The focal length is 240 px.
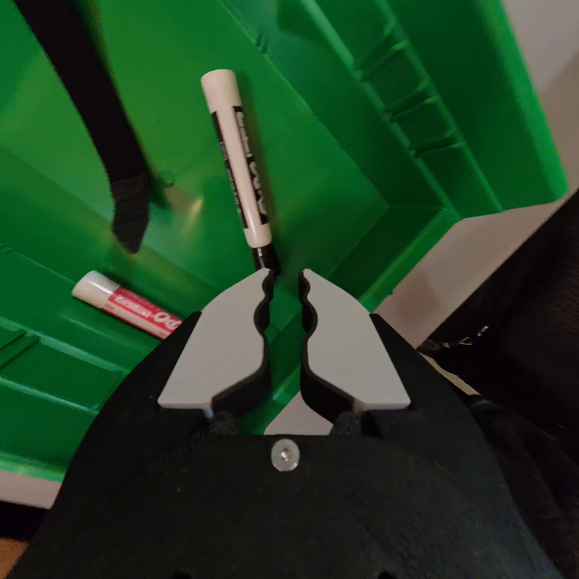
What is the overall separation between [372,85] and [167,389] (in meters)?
0.151

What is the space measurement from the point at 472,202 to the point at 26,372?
0.753 feet

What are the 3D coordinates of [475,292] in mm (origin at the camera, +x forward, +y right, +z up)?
(322, 246, -4)

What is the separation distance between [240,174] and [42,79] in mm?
107

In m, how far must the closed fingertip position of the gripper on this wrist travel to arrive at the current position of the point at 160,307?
0.101

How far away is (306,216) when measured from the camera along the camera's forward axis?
178 mm

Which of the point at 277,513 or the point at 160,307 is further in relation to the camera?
the point at 160,307

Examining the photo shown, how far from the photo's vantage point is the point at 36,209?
141mm

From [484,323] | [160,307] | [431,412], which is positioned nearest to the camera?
[431,412]

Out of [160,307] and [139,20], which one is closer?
[139,20]

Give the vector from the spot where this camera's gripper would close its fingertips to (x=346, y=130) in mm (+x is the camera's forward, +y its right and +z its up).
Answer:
(7, 37, 90)

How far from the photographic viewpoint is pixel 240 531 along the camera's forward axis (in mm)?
40

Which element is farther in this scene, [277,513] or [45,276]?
[45,276]

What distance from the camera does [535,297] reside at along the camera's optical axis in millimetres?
277

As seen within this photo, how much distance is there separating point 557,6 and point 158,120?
0.276m

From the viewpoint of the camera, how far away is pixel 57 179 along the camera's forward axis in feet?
0.456

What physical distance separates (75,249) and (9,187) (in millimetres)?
42

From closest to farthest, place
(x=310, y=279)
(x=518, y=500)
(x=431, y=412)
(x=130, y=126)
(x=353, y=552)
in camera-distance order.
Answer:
1. (x=353, y=552)
2. (x=431, y=412)
3. (x=310, y=279)
4. (x=130, y=126)
5. (x=518, y=500)

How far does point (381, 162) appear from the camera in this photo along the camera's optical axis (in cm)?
15.4

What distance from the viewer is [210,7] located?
0.421 feet

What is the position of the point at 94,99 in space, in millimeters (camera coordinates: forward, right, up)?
(129, -103, 101)

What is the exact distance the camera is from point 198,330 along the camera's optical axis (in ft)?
0.284

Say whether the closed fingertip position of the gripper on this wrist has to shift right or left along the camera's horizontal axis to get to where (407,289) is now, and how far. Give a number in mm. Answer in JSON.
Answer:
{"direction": "right", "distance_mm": 110}

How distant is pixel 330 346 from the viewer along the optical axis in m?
0.080

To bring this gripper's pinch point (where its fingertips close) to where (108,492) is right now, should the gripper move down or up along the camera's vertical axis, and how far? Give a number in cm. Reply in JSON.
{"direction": "down", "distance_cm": 4.9}

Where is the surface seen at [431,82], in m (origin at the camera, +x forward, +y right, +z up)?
(0.095, 0.056, 0.081)

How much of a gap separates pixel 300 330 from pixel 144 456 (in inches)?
5.53
